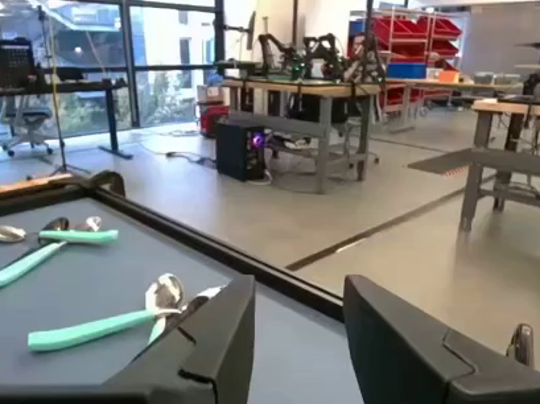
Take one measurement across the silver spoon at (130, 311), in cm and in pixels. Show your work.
Actual size: about 13.9 cm
Edge pixels: (41, 351), (183, 288)
Size in the image = sqrt((183 - 41)^2 + (351 - 288)^2) = 155 px
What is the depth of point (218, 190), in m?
3.499
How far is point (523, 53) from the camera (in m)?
4.548
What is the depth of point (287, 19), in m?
4.143
